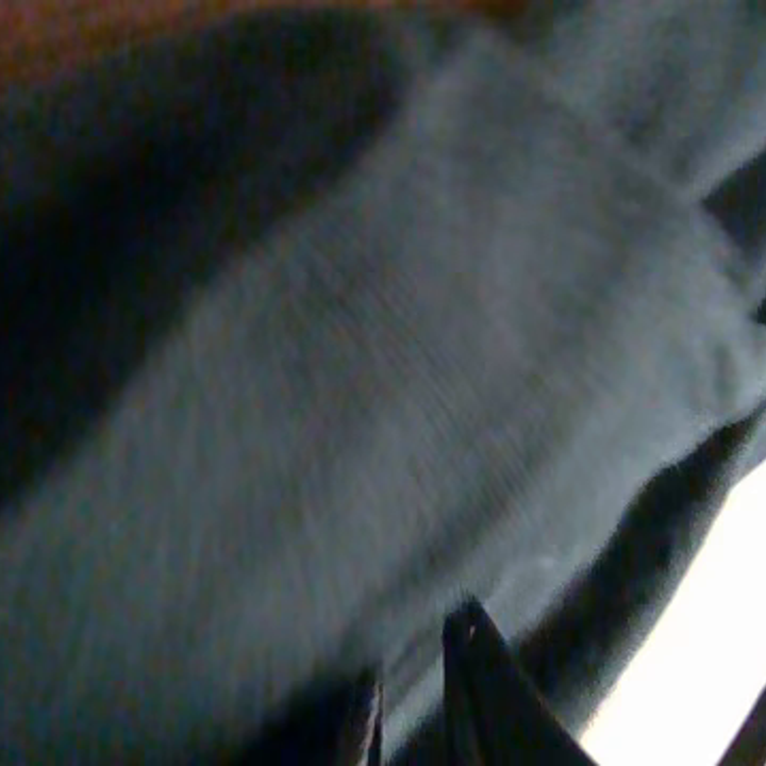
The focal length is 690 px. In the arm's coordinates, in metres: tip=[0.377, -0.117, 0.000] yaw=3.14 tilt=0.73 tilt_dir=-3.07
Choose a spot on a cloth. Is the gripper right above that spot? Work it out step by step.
Cloth: at (64, 467)
Going straight down, the gripper lands at: (335, 566)
Offset right in the picture ≈ -0.034 m
Offset up in the picture ≈ 0.032 m
Picture right, in the arm's axes = (cos(yaw), sin(yaw)) = (cos(3.14), sin(3.14)) = (-1.000, 0.002)
Picture up, in the arm's axes = (-sin(yaw), cos(yaw)) = (-0.002, -1.000)
Move = offset right × picture right + offset up × picture up = -0.034 × (-1.000, 0.002) + 0.032 × (-0.002, -1.000) = (0.034, -0.032) m
Target = tip + move = (0.377, -0.117) + (0.034, -0.032) = (0.411, -0.149) m
Length of the move = √(0.034² + (-0.032)²) = 0.047 m
Lined up (within 0.02 m)? 0.047 ≥ 0.02, so no
